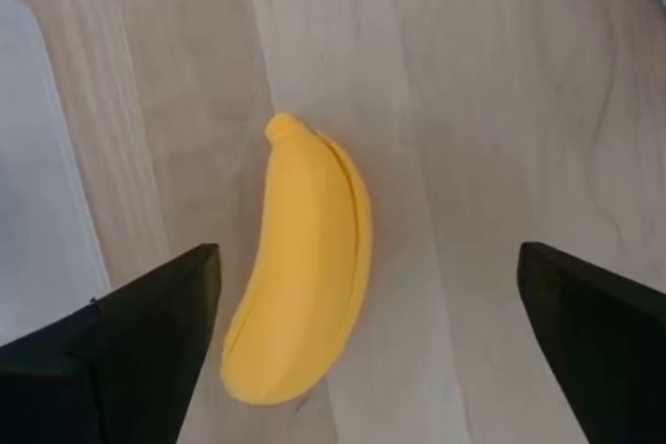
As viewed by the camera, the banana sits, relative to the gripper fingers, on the left.
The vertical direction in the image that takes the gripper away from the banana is up.
